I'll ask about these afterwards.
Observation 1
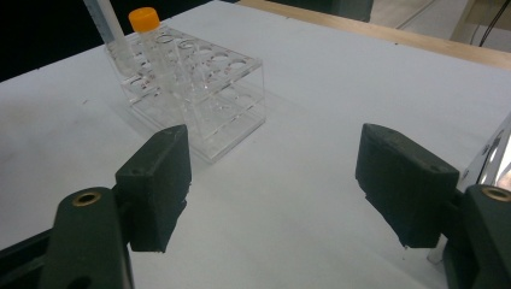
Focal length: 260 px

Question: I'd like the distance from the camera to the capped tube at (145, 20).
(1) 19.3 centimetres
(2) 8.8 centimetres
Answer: (1) 19.3 centimetres

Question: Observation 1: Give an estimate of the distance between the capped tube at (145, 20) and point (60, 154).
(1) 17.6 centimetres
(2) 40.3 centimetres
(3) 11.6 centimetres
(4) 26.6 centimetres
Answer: (1) 17.6 centimetres

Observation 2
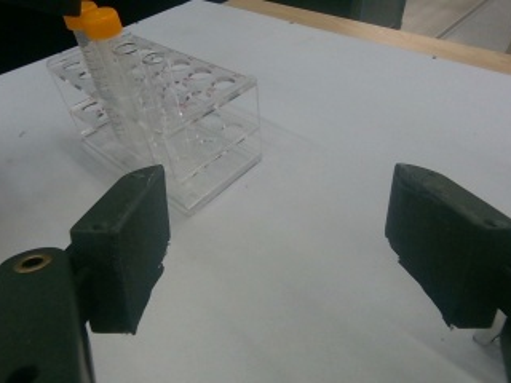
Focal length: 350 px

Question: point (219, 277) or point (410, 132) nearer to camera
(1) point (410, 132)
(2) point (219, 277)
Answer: (2) point (219, 277)

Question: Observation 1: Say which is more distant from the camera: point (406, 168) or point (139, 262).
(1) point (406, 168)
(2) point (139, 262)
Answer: (2) point (139, 262)

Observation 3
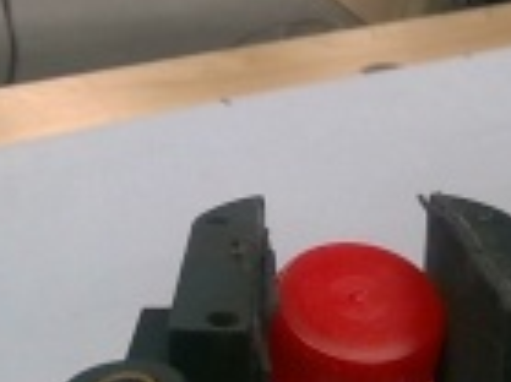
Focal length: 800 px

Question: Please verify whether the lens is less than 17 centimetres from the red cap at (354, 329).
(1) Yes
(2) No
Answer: (1) Yes

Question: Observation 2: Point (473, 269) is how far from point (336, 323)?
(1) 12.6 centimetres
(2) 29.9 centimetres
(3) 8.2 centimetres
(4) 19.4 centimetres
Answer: (1) 12.6 centimetres

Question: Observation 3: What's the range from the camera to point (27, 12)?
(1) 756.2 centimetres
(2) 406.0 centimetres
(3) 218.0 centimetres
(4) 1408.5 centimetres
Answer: (3) 218.0 centimetres

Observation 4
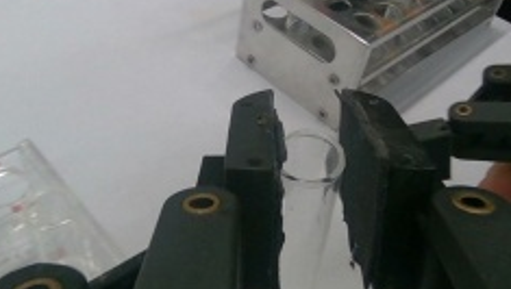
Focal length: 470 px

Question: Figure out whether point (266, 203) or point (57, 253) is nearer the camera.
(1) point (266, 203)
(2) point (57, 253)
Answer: (1) point (266, 203)

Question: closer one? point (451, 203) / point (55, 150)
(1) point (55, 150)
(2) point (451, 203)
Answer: (2) point (451, 203)

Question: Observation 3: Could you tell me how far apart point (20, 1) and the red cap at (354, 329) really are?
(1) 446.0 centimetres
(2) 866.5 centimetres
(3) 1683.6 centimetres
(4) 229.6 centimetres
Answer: (4) 229.6 centimetres

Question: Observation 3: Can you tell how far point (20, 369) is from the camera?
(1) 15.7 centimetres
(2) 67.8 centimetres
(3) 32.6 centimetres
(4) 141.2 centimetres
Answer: (3) 32.6 centimetres

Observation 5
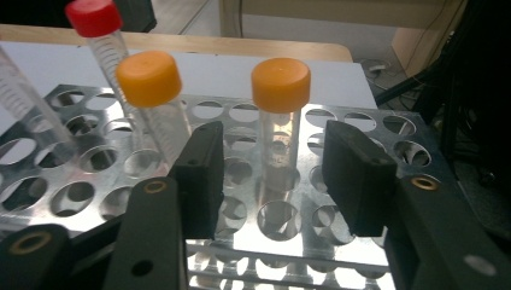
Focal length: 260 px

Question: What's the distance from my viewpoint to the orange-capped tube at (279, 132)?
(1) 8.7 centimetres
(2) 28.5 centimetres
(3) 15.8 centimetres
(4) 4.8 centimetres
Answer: (1) 8.7 centimetres

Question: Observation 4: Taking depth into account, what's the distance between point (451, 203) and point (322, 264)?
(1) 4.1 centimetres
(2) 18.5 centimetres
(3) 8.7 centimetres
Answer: (2) 18.5 centimetres

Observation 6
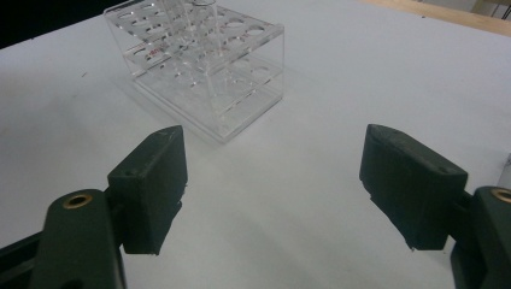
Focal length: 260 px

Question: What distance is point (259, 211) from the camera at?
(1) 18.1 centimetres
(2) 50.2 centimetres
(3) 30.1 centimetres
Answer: (1) 18.1 centimetres

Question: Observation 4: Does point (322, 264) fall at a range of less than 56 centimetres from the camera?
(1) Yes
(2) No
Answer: (1) Yes

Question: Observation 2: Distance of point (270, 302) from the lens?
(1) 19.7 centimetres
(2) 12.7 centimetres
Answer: (1) 19.7 centimetres

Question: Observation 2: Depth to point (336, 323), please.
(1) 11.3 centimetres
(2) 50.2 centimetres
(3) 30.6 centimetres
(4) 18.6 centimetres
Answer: (4) 18.6 centimetres

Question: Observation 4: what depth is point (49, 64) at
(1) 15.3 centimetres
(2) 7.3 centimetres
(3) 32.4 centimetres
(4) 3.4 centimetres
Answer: (3) 32.4 centimetres

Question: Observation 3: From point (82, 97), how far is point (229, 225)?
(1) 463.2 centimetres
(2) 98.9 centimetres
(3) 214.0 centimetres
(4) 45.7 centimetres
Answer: (4) 45.7 centimetres

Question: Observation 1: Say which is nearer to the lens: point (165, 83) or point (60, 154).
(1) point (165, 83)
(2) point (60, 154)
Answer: (1) point (165, 83)

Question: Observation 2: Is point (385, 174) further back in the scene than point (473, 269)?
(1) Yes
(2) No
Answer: (1) Yes

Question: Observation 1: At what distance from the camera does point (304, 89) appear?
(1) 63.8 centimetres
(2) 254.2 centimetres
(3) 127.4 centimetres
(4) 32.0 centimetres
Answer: (4) 32.0 centimetres

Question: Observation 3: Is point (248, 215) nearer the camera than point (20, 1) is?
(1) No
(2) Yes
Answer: (2) Yes

